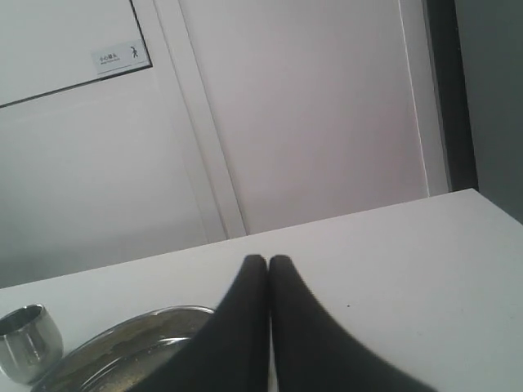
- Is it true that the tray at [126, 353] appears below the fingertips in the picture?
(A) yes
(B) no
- (A)
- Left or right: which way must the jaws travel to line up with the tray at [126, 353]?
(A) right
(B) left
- (B)
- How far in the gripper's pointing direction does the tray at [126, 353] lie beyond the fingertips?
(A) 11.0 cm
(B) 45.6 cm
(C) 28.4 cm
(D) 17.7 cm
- (C)
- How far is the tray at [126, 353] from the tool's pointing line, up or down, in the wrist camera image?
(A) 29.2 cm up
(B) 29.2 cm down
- (B)
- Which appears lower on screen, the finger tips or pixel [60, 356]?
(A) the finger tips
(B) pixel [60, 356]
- (B)
